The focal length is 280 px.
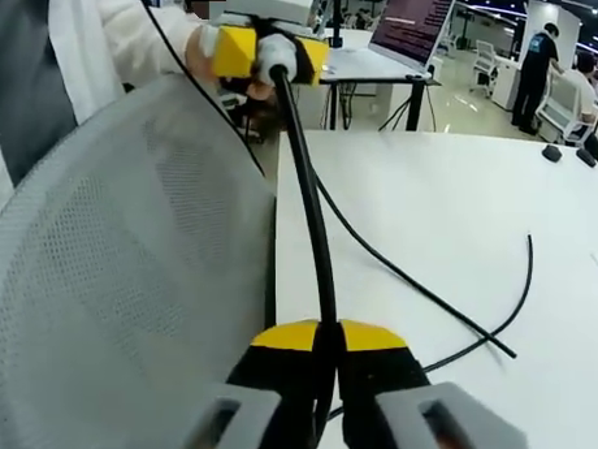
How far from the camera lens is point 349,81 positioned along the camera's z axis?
49.3cm

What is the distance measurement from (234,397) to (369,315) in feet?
0.825

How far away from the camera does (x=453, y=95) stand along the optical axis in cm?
308.2

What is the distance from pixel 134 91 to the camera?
0.714ft

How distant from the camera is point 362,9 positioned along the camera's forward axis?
3855 mm

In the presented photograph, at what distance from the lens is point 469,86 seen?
3310 millimetres

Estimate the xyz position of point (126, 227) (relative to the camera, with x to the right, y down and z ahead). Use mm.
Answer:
(-145, 5, 197)

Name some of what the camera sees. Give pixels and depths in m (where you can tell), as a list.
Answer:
- cable [308,212]
- gland [277,56]: 0.128 m

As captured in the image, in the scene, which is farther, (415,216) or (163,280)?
(415,216)

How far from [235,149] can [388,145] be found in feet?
1.140

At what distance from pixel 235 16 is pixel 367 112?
88.19 inches

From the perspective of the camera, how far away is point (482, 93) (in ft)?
10.289

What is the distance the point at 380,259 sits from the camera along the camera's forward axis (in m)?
0.339

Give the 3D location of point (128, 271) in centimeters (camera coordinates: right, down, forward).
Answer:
(-13.9, 4.0, 18.9)

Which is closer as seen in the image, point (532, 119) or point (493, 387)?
point (493, 387)

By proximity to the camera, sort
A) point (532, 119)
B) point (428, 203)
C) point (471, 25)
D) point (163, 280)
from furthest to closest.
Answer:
point (471, 25)
point (532, 119)
point (428, 203)
point (163, 280)

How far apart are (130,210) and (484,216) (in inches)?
19.36

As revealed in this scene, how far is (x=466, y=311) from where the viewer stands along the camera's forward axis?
273mm
